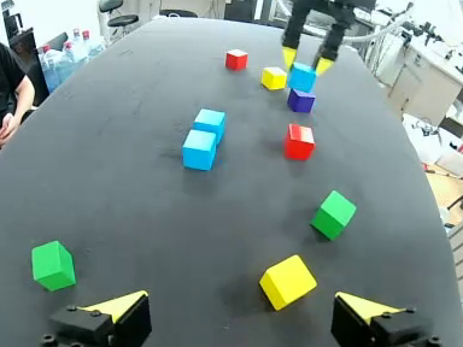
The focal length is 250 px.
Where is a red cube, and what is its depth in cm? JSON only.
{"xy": [299, 141], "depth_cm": 28.3}
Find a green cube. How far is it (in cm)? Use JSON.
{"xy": [51, 258], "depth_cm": 16.3}
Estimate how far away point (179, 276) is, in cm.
20.4
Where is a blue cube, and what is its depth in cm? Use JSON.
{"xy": [198, 150], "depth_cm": 25.4}
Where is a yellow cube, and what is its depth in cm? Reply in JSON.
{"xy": [286, 282], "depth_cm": 18.2}
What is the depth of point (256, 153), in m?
0.302
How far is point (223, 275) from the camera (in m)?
0.210
